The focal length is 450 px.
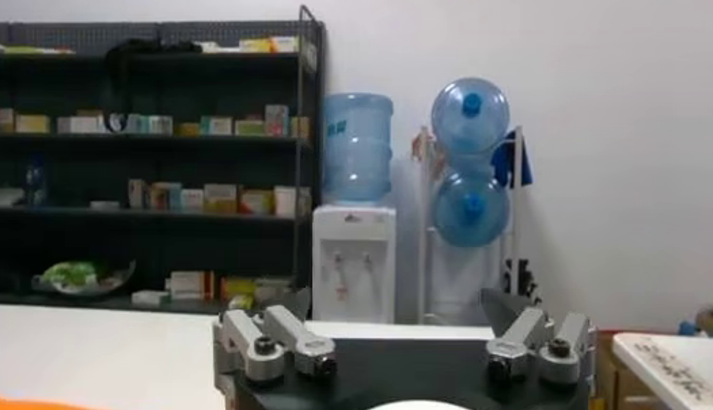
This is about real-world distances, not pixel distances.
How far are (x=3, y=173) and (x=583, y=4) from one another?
268.5 cm

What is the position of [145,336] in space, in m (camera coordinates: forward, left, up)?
(0.680, 0.313, -0.195)

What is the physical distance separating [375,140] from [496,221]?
1.718 ft

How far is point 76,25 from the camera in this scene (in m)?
2.033

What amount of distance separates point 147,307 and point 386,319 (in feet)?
3.148

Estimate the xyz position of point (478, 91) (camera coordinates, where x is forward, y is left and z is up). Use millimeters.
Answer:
(1443, -405, 375)

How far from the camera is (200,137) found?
5.956ft

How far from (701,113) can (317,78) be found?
1.596 m

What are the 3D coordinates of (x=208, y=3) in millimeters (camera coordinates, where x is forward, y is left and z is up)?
(1951, 650, 887)

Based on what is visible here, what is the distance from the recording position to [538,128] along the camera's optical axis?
5.977 ft

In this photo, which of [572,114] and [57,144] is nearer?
[572,114]

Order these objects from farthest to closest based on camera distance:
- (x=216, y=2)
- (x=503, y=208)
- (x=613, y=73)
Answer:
(x=216, y=2)
(x=613, y=73)
(x=503, y=208)

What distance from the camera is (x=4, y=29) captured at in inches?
81.85

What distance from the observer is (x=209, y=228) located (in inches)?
79.22

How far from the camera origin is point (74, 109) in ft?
6.612

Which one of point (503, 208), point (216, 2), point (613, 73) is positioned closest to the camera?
point (503, 208)

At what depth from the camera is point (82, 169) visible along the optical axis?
207.9 cm

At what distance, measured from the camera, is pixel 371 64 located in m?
1.886

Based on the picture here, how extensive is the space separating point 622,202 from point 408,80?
3.405ft

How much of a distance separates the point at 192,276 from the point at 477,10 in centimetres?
164.6

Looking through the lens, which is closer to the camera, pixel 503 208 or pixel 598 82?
pixel 503 208

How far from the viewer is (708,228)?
177.3 centimetres

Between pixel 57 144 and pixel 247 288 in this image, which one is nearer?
pixel 247 288
